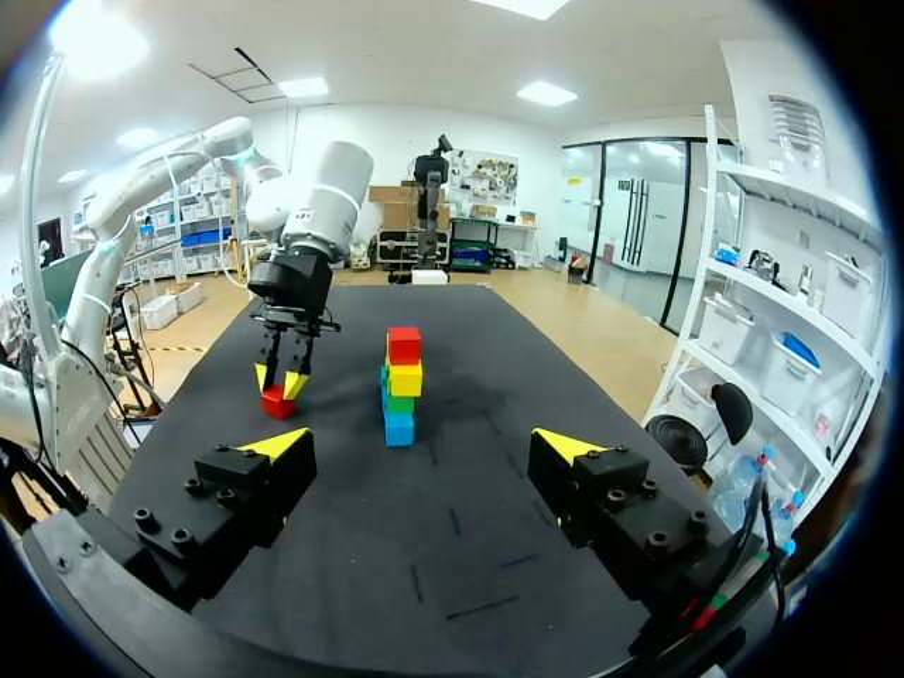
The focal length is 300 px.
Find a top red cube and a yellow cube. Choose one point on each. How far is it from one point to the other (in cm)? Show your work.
Top red cube: pixel (403, 338), depth ≈ 29.7 cm
Yellow cube: pixel (406, 377), depth ≈ 29.4 cm
Offset across the image ≈ 4.0 cm
Depth offset = 29.7 - 29.4 = 0.3 cm
Straight-line distance = sqrt(offset across the image^2 + depth offset^2) = sqrt(4.0^2 + 0.3^2) = 4.0 cm
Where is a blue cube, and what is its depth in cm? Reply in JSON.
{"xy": [400, 424], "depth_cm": 30.7}
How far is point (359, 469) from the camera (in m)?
0.277
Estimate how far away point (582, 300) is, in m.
3.393
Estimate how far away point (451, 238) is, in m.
4.255
